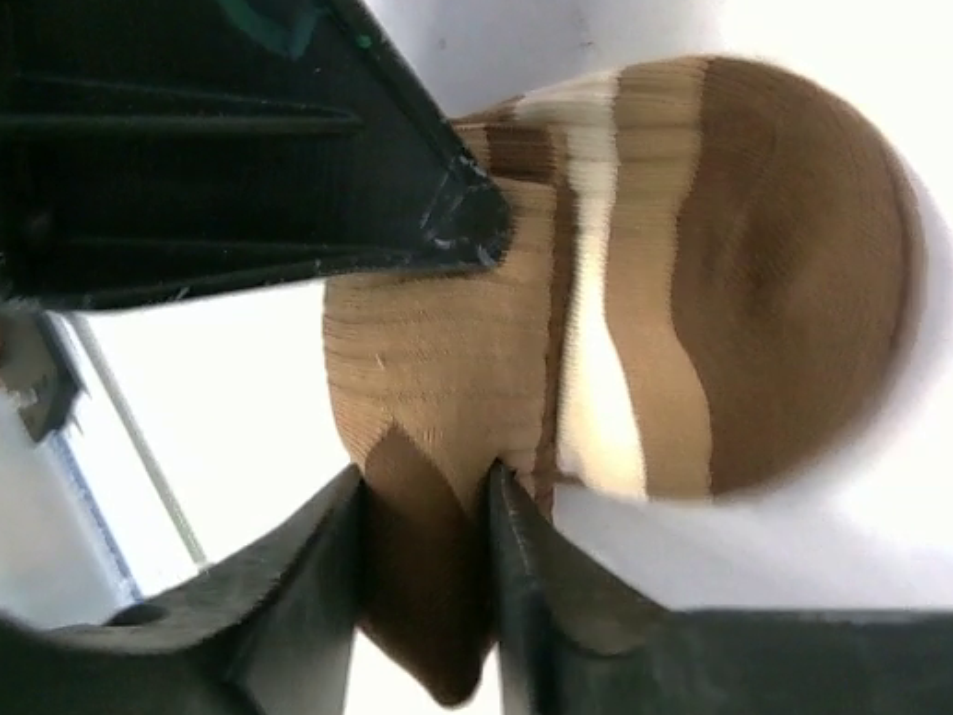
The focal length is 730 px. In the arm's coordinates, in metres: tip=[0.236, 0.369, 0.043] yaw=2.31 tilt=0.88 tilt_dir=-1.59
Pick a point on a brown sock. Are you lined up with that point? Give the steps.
Brown sock: at (686, 319)
Where the gripper would land, going straight down: (515, 443)
Error right in the image ≈ 0.042 m
Error up in the image ≈ 0.037 m
Image right, in the arm's axes = (cos(yaw), sin(yaw)) = (cos(2.31), sin(2.31)) = (-0.674, 0.739)
Image up, in the arm's axes = (-sin(yaw), cos(yaw)) = (-0.739, -0.674)
Move = error right × image right + error up × image up = 0.042 × (-0.674, 0.739) + 0.037 × (-0.739, -0.674) = (-0.056, 0.006) m
Goal = tip + move = (0.236, 0.369) + (-0.056, 0.006) = (0.180, 0.375) m
Length of the move = √((-0.056)² + 0.006²) = 0.056 m
Lined up (within 0.02 m)? 0.056 ≥ 0.02, so no
